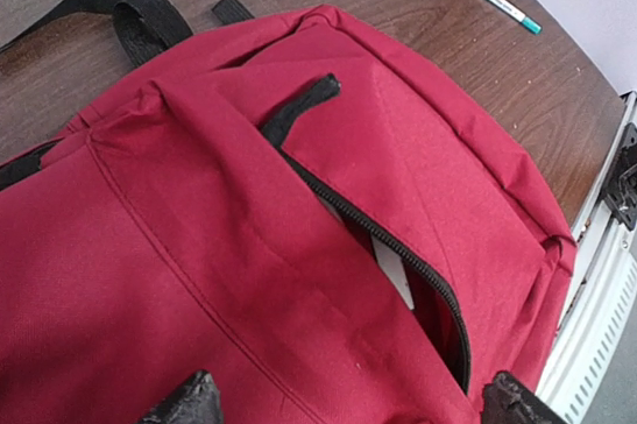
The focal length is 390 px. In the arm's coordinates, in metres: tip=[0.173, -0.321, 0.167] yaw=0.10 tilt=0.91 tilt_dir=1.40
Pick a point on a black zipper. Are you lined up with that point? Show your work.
Black zipper: pixel (462, 366)
Spot straight below the gripper: (293, 381)
Offset right in the picture ≈ 0.069 m
Offset up in the picture ≈ 0.006 m
Picture right, in the arm's axes = (cos(yaw), sin(yaw)) = (cos(0.10), sin(0.10)) = (0.995, 0.100)
Picture up, in the arm's axes = (-sin(yaw), cos(yaw)) = (-0.100, 0.995)
Move = offset right * picture right + offset up * picture up = 0.069 * (0.995, 0.100) + 0.006 * (-0.100, 0.995) = (0.068, 0.013) m
Target = tip + move = (0.173, -0.321) + (0.068, 0.013) = (0.241, -0.308) m
Distance to move = sqrt(0.068^2 + 0.013^2) = 0.069 m
Lined up (within 0.02 m)? 0.069 >= 0.02, so no
